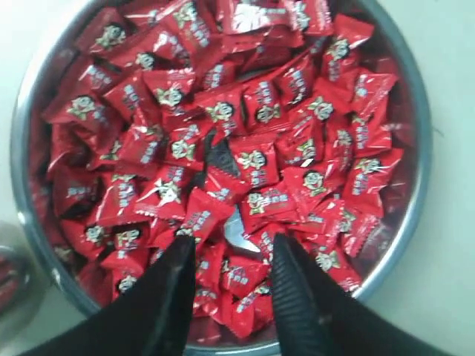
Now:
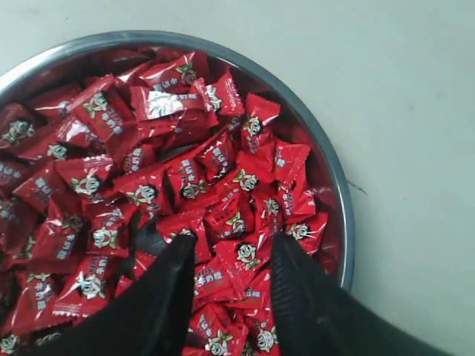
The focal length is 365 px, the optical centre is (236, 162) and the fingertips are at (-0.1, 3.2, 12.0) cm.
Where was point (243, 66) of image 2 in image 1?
out of view
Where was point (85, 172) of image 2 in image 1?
[169, 84]
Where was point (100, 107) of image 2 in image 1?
[189, 17]
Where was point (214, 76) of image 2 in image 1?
out of view
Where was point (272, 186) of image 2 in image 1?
[346, 118]
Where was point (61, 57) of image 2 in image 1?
out of view
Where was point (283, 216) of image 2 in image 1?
[354, 149]
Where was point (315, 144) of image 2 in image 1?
[402, 75]
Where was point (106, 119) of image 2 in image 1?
[194, 29]
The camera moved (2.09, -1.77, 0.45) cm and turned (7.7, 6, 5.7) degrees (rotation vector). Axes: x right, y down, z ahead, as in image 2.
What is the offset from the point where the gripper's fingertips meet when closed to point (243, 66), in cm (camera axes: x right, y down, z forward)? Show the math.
Same point in image 1: out of view, so can't triangulate
Estimated depth ≈ 21.5 cm
Right of the camera = (x − centre x) × depth ÷ focal length = (243 − 236) × 21.5 ÷ 365 = 0.4 cm
Down from the camera = (y − centre y) × depth ÷ focal length = (66 − 162) × 21.5 ÷ 365 = -5.7 cm
From the fingertips = (right, down, depth) − fingertips = (0.4, -5.7, 21.5) − (-0.1, 3.2, 12.0) = (0.5, -8.9, 9.5) cm
Between the fingers? no
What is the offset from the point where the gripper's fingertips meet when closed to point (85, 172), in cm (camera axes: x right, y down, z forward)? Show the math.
Same point in image 1: (169, 84)
Lens distortion: small
With the camera's turn undone = (169, 84) rotated by (-7.7, -6, -5.7) degrees = (125, 142)
Shift in x = 125 − 85 = 40 px
Pixels from centre = 125 − 236 = -111 px
Depth = (focal length × move right − pixels from centre × move ahead) ÷ shift = (365 × 2.09 − (-111) × 0.45) ÷ 40 = (762.85 − (-49.95)) ÷ 40 = 812.8 ÷ 40 = 20.3 cm
Right of the camera = (x − centre x) × depth ÷ focal length = (85 − 236) × 20.3 ÷ 365 = -8.4 cm
Down from the camera = (y − centre y) × depth ÷ focal length = (172 − 162) × 20.3 ÷ 365 = 0.6 cm
From the fingertips = (right, down, depth) − fingertips = (-8.4, 0.6, 20.3) − (-0.1, 3.2, 12.0) = (-8.3, -2.6, 8.3) cm
Between the fingers? no
